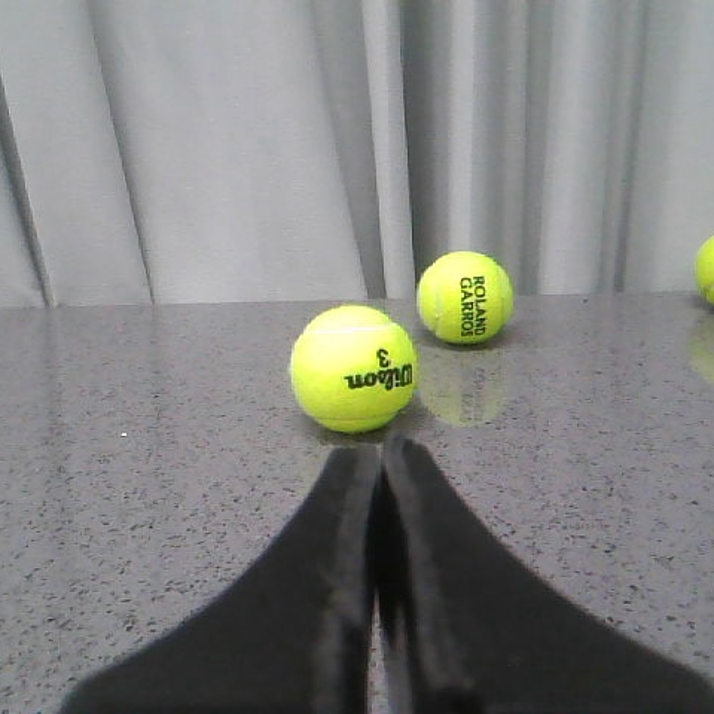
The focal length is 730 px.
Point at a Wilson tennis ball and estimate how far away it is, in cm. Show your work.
Pixel: (354, 363)
Edges: (303, 329), (400, 408)
Apparent size = √((400 − 303)² + (408 − 329)²) = 125 px
Physical size ≈ 6.6 cm
Distance = focal length × physical size / apparent size = 730 × 6.6 / 125 = 38.5 cm
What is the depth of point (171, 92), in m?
0.61
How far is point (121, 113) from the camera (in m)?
0.62
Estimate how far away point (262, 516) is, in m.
0.32
